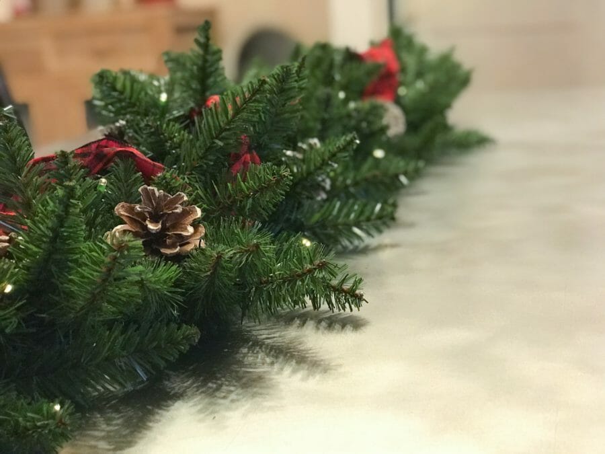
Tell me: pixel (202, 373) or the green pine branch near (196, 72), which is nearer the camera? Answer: Pixel (202, 373) is closer.
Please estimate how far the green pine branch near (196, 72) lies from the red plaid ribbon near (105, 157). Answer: I get 19.3 centimetres.
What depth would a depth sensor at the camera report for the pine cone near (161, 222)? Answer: That's 76.2 centimetres.
